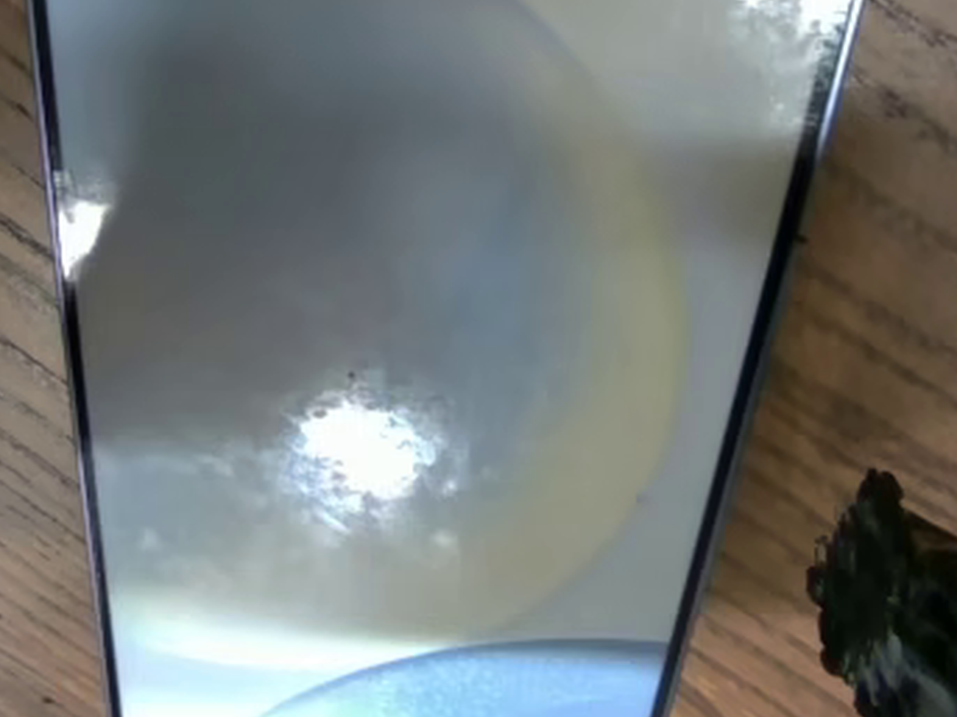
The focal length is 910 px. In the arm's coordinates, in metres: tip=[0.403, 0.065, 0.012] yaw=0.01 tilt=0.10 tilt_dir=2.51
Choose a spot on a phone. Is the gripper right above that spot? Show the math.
Phone: pixel (442, 224)
Going straight down, the gripper lands at: (414, 486)
Gap right in the picture ~ 0.002 m
Gap up in the picture ~ 0.033 m
Picture right, in the arm's axes = (cos(yaw), sin(yaw)) = (cos(0.01), sin(0.01)) = (1.000, 0.010)
Picture up, in the arm's axes = (-sin(yaw), cos(yaw)) = (-0.010, 1.000)
Move = gap right * picture right + gap up * picture up = 0.002 * (1.000, 0.010) + 0.033 * (-0.010, 1.000) = (0.002, 0.033) m
New position = tip + move = (0.403, 0.065) + (0.002, 0.033) = (0.405, 0.098) m
Distance to move = sqrt(0.002**2 + 0.033**2) = 0.033 m
Lined up (within 0.02 m)? 0.033 >= 0.02, so no
